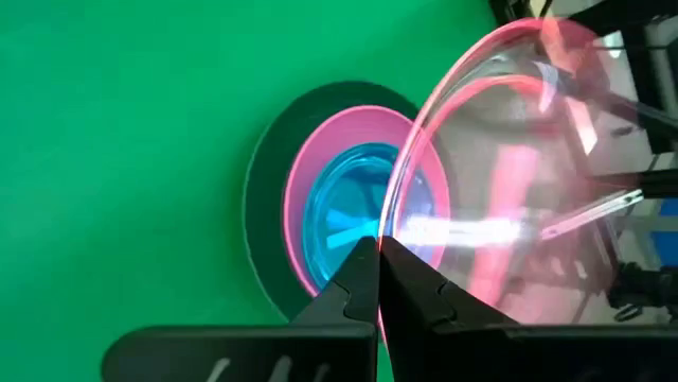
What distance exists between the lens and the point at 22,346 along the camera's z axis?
23.0 cm

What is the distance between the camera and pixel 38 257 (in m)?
0.236

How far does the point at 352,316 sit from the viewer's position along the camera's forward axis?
0.193ft

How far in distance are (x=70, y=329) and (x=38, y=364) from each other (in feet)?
0.085

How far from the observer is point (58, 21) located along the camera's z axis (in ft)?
0.812

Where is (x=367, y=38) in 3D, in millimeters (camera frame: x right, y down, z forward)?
(29, -182, 401)

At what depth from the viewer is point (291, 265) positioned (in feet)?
0.955

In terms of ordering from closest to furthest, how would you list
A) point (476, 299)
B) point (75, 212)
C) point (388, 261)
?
point (476, 299) → point (388, 261) → point (75, 212)

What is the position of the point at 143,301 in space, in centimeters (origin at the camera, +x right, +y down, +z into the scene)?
(-15.6, 8.4, 26.7)

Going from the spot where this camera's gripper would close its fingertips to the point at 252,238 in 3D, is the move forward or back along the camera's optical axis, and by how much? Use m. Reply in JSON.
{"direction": "forward", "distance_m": 0.171}

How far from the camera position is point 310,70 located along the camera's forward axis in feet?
1.174

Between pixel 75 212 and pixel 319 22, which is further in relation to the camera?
pixel 319 22

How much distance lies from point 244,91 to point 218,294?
18.4cm

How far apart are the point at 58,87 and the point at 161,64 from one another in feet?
0.240

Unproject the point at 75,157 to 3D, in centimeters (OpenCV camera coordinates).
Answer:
(-19.5, -2.7, 24.9)

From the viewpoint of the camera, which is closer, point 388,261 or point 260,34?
point 388,261

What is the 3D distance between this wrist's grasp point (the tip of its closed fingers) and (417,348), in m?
0.048

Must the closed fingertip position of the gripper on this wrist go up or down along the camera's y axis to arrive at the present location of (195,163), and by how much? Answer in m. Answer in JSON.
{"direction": "up", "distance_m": 0.045}

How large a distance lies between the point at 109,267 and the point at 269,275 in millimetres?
120

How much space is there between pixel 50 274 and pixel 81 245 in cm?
2.5

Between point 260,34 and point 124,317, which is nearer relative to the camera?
point 124,317

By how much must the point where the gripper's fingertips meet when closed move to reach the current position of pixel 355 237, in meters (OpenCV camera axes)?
(0.003, 0.024, 0.232)

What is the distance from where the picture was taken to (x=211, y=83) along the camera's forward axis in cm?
30.3

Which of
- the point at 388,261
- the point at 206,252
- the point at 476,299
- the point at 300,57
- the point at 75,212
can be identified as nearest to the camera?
the point at 476,299

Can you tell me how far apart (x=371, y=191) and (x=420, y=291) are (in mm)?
286

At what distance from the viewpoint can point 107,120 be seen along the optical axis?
260mm

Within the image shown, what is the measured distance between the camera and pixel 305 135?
0.308 meters
